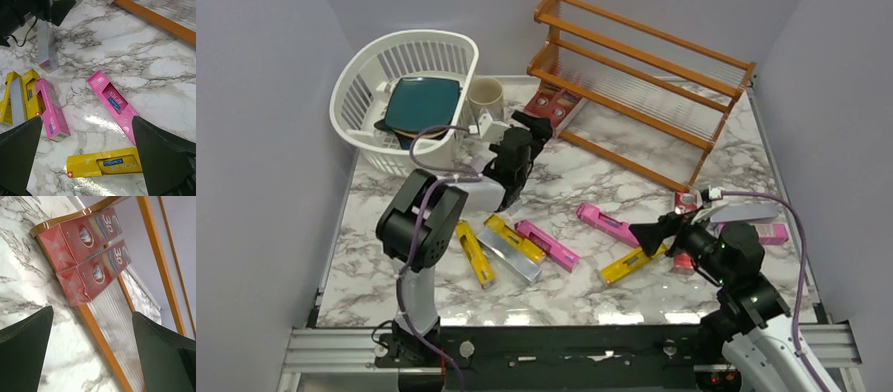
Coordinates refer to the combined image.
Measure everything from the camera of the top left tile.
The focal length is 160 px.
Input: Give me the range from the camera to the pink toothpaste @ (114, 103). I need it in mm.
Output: 290 millimeters
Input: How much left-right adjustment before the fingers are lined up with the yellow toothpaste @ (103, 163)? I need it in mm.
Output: right 24 millimeters
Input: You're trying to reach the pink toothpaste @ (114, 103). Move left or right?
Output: right
